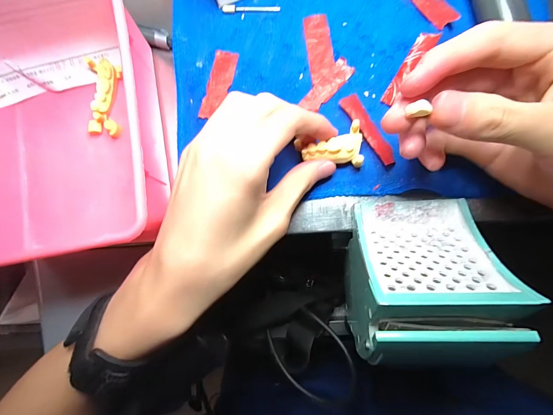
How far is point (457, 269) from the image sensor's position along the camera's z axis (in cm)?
16.7

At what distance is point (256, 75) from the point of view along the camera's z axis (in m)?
0.24

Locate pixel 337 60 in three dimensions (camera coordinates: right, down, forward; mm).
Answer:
(48, -114, 227)

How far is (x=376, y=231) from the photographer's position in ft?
0.66

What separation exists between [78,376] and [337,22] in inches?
12.02

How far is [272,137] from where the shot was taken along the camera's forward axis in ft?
0.54

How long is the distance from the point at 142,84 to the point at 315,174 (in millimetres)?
151

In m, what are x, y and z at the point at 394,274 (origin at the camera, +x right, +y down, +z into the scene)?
(0.068, 0.039, 0.169)

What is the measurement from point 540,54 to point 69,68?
322 mm

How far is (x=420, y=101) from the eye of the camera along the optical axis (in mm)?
136

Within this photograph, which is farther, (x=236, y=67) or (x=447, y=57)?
(x=236, y=67)

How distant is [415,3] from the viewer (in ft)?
0.73

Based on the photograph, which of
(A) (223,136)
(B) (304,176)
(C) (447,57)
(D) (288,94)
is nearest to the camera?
(C) (447,57)

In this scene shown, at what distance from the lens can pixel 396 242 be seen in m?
0.19

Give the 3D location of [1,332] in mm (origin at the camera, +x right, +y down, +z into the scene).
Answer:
(-349, 159, 371)

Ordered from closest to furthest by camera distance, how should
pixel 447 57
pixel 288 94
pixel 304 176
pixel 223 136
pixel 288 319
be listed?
pixel 447 57 < pixel 223 136 < pixel 304 176 < pixel 288 94 < pixel 288 319

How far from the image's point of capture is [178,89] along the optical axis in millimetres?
240

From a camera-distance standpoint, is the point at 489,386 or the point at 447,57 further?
the point at 489,386

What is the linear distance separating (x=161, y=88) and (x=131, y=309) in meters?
0.18

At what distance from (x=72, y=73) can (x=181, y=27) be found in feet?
0.33

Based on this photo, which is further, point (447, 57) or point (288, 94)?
point (288, 94)

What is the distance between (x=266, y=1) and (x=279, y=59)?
5.4 centimetres

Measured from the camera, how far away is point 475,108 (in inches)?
5.27
